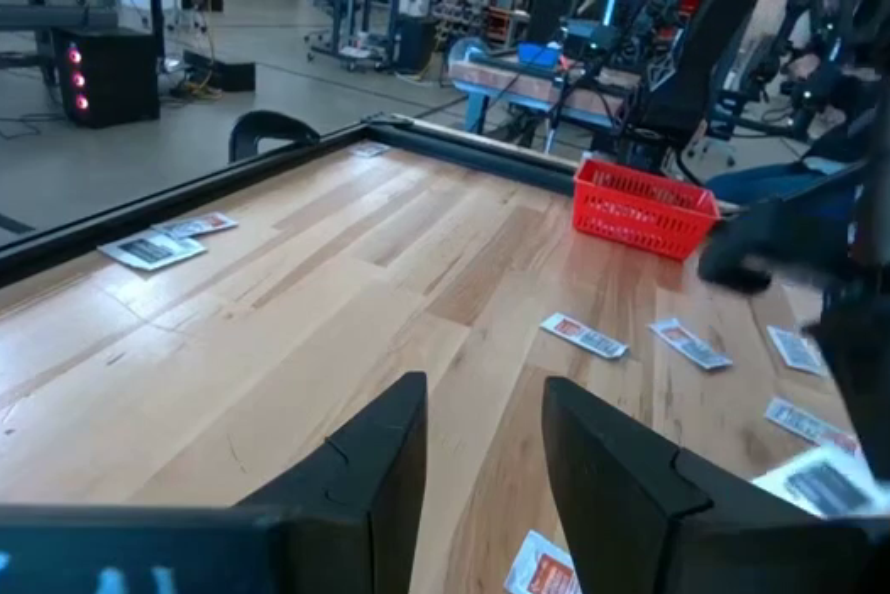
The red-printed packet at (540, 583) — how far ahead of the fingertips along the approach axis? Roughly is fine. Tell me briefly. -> The axial distance from the jaws to the red-printed packet at (540, 583) is 9 centimeters.
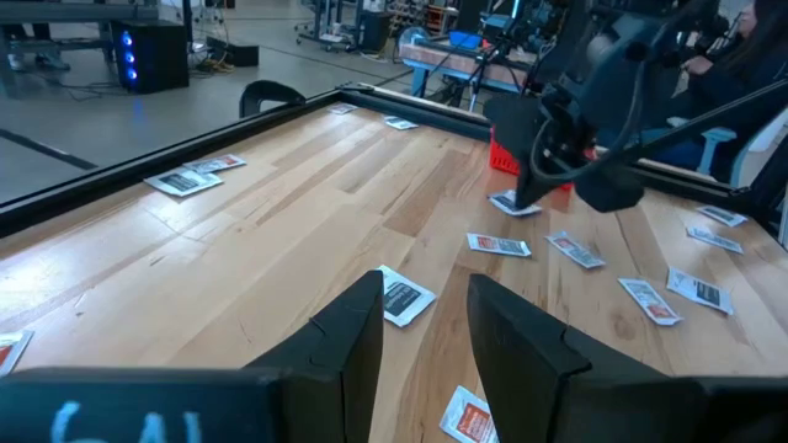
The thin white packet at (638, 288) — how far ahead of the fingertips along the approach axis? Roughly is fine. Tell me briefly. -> The axial distance from the jaws to the thin white packet at (638, 288) is 25 centimeters.
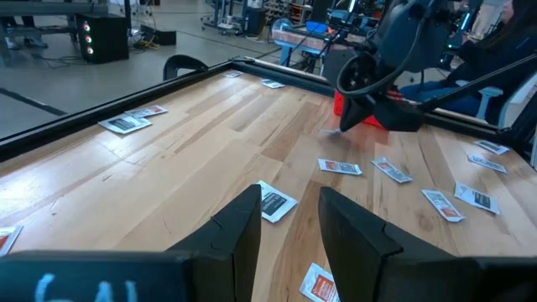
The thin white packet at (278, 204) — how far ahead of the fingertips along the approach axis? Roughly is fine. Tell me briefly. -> The axial distance from the jaws to the thin white packet at (278, 204) is 19 centimeters.
